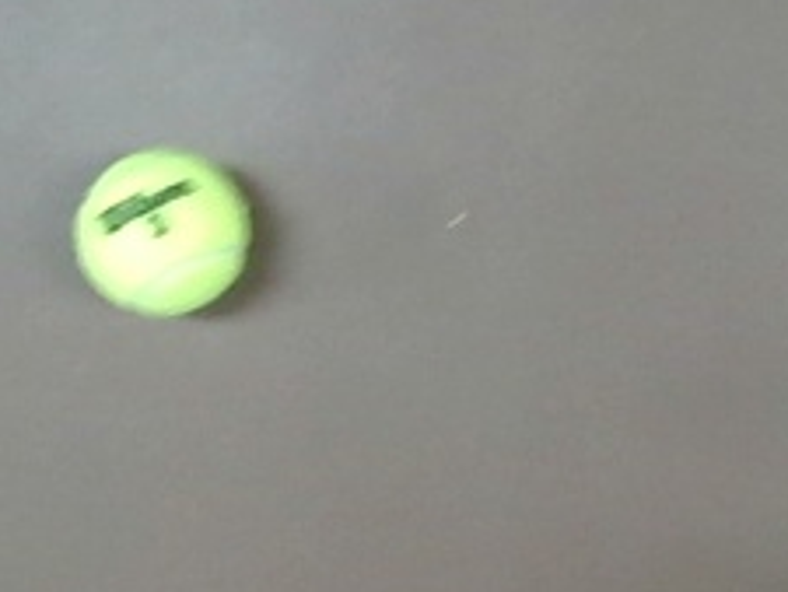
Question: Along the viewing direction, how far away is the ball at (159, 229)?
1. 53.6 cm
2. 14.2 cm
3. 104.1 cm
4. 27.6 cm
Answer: 1

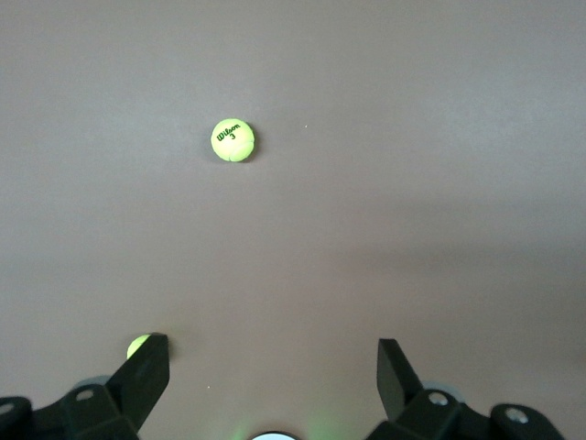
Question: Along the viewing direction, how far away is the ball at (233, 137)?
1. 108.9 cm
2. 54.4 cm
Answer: 2

